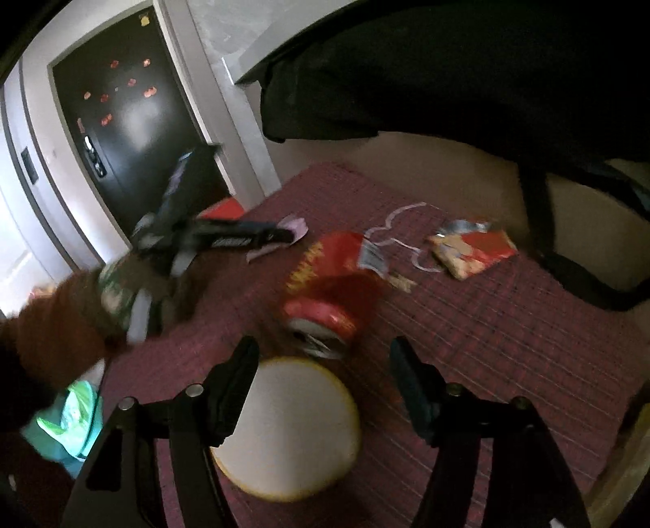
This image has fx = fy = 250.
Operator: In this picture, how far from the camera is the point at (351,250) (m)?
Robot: 0.198 m.
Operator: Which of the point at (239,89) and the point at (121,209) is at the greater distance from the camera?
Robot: The point at (121,209).
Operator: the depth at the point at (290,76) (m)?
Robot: 0.326 m.
